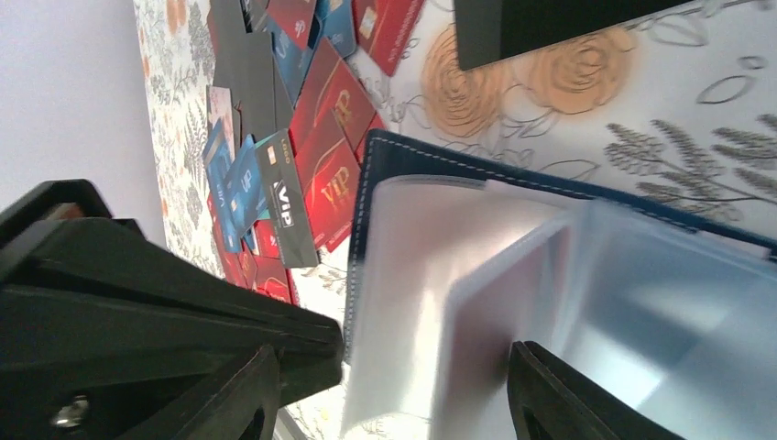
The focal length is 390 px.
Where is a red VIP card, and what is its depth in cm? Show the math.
Location: (327, 167)
Edges: (317, 124), (344, 238)
Apparent span = sqrt((344 - 317)^2 + (238 - 124)^2) = 117 px
Real span: about 6.2 cm
Depth = focal length * real span / apparent span = 390 * 6.2 / 117 = 20.7 cm
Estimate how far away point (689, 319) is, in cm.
9.4
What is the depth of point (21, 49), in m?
0.51
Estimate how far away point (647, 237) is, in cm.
9.8
